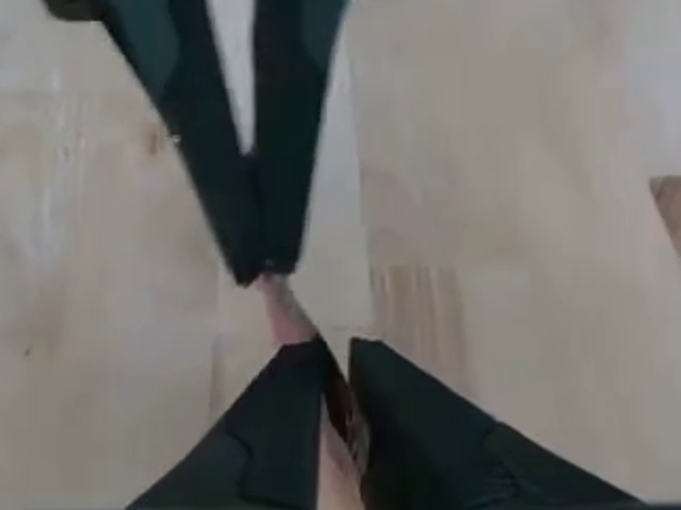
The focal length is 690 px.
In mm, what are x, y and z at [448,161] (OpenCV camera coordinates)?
(36, -32, 239)

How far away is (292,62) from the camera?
11.1 cm

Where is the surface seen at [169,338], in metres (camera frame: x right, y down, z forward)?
(-0.051, 0.025, 0.199)

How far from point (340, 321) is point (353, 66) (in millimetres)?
111

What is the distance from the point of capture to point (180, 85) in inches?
4.22

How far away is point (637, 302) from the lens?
0.211 m

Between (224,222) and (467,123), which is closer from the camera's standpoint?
(224,222)

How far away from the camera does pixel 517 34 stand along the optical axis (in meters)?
0.276

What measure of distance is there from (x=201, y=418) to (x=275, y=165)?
0.099 meters

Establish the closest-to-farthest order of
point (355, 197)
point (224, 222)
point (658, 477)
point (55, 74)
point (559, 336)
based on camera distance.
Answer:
point (224, 222)
point (658, 477)
point (559, 336)
point (355, 197)
point (55, 74)

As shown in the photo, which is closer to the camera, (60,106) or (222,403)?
(222,403)

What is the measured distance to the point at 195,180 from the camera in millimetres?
111

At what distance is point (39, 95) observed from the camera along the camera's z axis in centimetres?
25.4

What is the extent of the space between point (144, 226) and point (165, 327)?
39mm

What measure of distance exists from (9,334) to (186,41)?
0.133m

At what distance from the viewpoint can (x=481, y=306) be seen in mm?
209

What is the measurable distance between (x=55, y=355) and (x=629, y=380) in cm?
16.3

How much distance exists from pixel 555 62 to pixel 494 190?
0.070 m

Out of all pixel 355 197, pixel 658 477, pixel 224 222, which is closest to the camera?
pixel 224 222

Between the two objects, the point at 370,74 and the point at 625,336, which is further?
the point at 370,74

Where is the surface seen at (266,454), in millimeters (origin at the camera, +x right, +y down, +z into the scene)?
(-7, 20, 68)

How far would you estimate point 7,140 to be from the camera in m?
0.241

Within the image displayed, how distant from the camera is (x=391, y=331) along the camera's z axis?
0.203 metres
